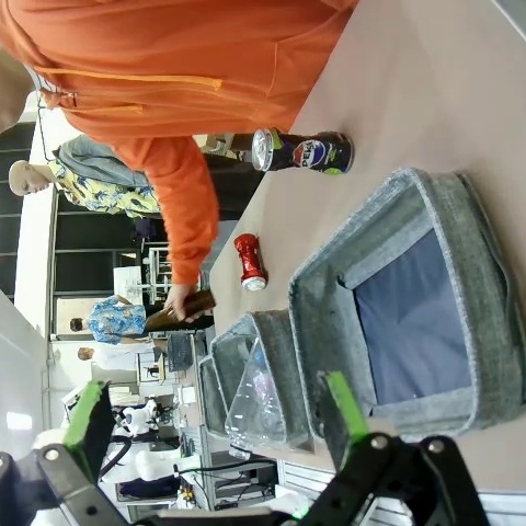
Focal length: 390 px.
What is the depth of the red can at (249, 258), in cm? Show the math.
Physical span ≈ 12.8 cm
Edges: (245, 233), (255, 289)
Span in pixels = √((255 - 245)² + (289 - 233)²) = 57 px
Depth = focal length × physical span / span in pixels = 390 × 12.8 / 57 = 87.6 cm
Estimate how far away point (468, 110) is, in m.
0.292
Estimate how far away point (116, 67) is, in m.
0.474
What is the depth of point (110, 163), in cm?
157.7
